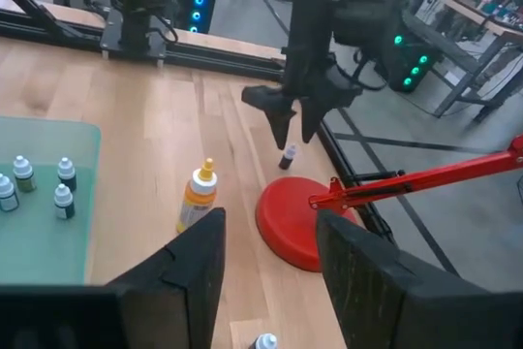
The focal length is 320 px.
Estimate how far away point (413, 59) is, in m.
3.463
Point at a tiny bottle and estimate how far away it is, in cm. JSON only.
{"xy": [199, 197], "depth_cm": 33.9}
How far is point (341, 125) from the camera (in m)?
2.643
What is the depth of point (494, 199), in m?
2.428
